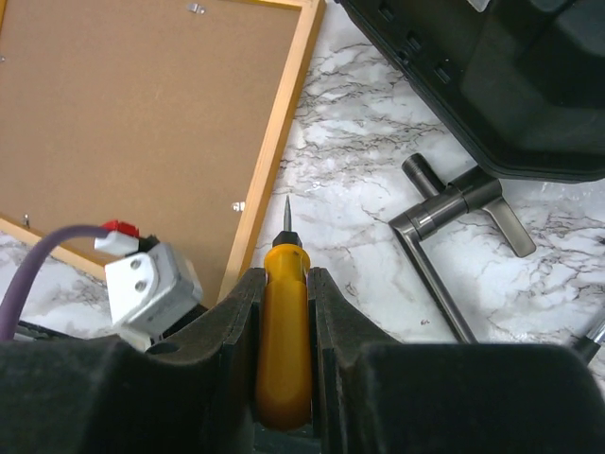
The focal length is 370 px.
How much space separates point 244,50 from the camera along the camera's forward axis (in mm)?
360

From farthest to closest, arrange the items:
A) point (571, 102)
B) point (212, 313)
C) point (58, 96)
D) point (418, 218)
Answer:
point (58, 96), point (418, 218), point (571, 102), point (212, 313)

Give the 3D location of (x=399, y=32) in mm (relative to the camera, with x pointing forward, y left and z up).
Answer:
(205, -52, 109)

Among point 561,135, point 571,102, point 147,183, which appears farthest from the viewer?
point 147,183

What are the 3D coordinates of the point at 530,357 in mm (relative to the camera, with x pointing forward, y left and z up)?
(33, -20, -11)

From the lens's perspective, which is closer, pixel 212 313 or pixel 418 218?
pixel 212 313

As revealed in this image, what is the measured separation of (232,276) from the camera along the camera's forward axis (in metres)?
0.361

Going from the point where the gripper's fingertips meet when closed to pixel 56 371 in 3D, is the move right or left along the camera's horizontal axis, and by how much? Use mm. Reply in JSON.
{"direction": "left", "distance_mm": 16}

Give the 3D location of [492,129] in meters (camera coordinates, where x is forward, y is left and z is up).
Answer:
(0.190, -0.097, 0.051)

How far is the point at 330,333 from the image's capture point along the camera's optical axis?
0.277ft

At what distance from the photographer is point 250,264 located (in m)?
0.371

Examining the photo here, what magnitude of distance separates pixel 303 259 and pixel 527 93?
107 mm

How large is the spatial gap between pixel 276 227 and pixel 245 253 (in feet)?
0.127

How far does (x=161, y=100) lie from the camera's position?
0.391 meters

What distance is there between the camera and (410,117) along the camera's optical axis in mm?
321

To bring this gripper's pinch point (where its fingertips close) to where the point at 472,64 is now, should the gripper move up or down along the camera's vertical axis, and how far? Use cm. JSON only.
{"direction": "up", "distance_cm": 9.2}

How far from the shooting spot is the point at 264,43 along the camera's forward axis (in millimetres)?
353

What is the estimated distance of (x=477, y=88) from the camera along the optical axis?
0.569ft

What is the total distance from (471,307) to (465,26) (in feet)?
0.751

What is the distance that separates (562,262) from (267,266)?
257mm

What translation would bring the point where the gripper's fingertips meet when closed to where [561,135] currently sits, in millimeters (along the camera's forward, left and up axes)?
(9, -116, 60)

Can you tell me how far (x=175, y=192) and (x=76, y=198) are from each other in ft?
0.467

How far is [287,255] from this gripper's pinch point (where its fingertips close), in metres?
0.010

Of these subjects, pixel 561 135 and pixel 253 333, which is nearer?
pixel 253 333

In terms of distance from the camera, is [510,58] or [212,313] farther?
[510,58]

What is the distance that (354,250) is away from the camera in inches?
13.33

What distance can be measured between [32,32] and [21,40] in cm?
2.1
